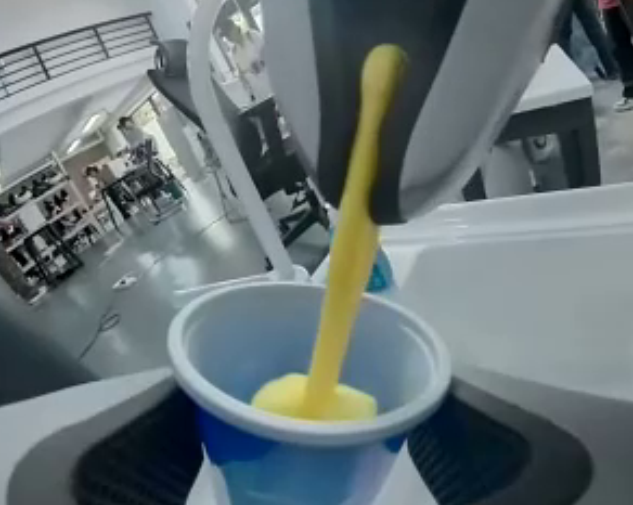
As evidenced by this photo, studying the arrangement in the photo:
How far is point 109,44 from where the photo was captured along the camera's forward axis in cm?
439.7

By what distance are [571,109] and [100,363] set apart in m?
2.254

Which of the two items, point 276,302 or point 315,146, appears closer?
point 315,146

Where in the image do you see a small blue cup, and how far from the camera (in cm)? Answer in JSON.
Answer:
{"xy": [302, 469], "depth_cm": 8.2}

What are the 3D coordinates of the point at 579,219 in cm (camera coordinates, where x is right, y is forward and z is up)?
(29.1, 30.8, 2.7)

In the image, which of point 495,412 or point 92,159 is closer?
point 495,412

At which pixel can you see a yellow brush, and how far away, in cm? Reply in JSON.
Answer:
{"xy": [347, 232], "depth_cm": 7.0}

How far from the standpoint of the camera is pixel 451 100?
0.178ft

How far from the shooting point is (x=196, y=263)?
216.9cm

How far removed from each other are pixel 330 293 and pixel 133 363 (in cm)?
176.9

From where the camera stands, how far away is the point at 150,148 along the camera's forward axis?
165.46 inches

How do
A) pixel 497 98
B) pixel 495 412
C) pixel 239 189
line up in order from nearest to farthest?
pixel 497 98 → pixel 495 412 → pixel 239 189

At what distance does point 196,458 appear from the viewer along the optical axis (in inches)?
4.05

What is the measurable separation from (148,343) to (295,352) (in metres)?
1.756

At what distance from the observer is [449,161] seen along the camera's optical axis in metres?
0.059

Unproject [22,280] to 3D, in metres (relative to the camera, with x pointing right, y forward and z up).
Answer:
(-3.840, 3.433, -0.498)

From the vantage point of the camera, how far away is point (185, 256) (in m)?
2.360

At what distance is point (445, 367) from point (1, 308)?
477 mm

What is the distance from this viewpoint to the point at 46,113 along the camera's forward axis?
3821 millimetres
